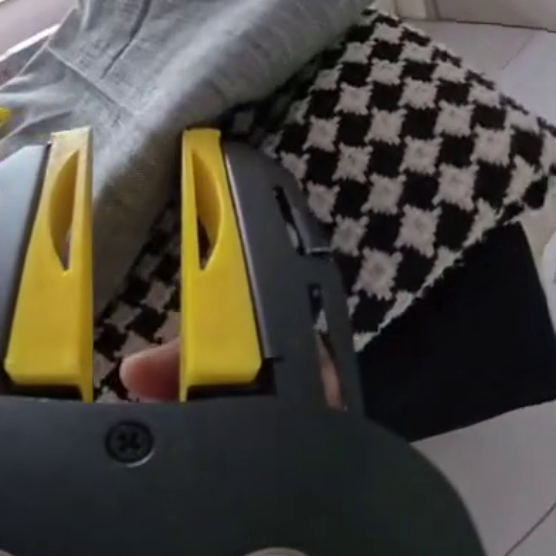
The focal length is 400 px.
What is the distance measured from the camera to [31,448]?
47 millimetres

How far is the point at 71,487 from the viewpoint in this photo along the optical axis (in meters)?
0.047

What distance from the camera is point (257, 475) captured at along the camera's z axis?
2.16 inches

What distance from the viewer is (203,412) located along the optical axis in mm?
58

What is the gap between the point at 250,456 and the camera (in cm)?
5.6

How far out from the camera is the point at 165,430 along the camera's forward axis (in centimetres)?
5.5

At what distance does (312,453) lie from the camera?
0.059 metres
